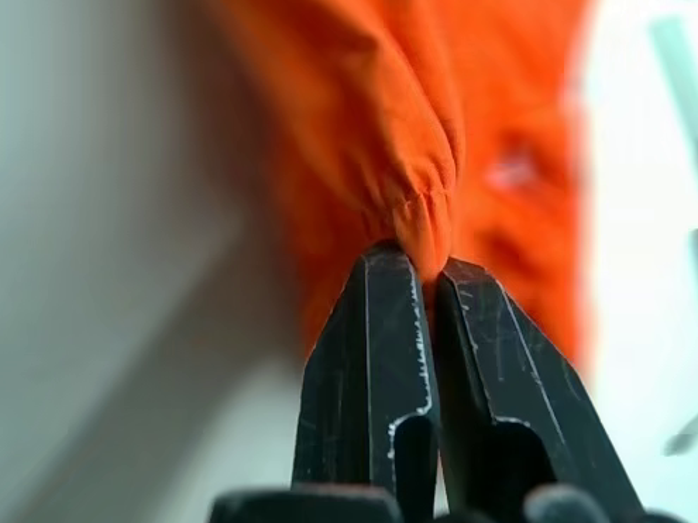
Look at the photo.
Is the camera more than 4 centimetres away from point (347, 502)? Yes or no? Answer: yes
What distance is point (470, 309) from the camera at, in cm? Answer: 7.3 centimetres
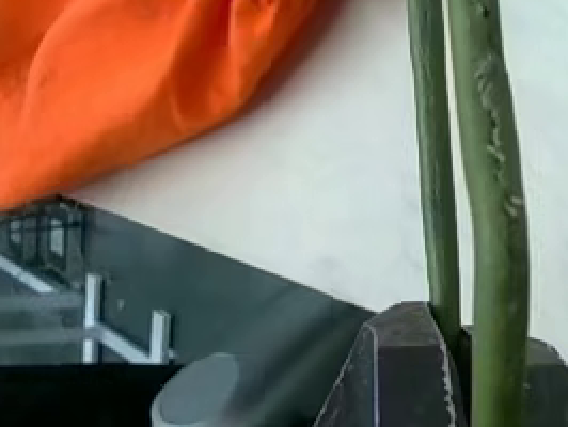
Is the camera more than 13 centimetres away from point (22, 122)? Yes or no? Answer: yes
What distance is point (171, 28) from the camera at, in cm? Answer: 22.5 centimetres
